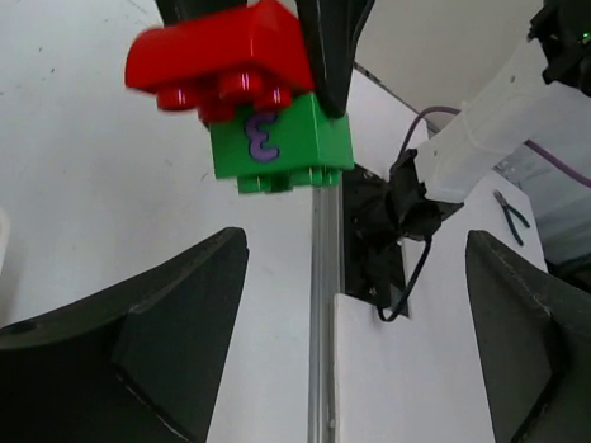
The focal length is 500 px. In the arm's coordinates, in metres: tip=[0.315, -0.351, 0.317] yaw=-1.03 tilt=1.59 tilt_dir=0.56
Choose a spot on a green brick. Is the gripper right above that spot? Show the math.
Green brick: pixel (308, 146)
Spot straight below the gripper: (32, 432)
Offset right in the picture ≈ -0.029 m, ignoring height (the point only appears right of the landing spot because of the viewpoint)
Offset up in the picture ≈ 0.007 m
Picture right, in the arm's axes = (cos(yaw), sin(yaw)) = (cos(-1.03), sin(-1.03)) = (0.515, -0.857)
Picture up, in the arm's axes = (-sin(yaw), cos(yaw)) = (0.857, 0.515)
Move = offset right · picture right + offset up · picture up = -0.029 · (0.515, -0.857) + 0.007 · (0.857, 0.515) = (-0.009, 0.028) m
New position = tip + move = (0.315, -0.351) + (-0.009, 0.028) = (0.306, -0.323) m
Length of the move = √((-0.009)² + 0.028²) = 0.029 m
Lined up (within 0.02 m)? 0.029 ≥ 0.02, so no
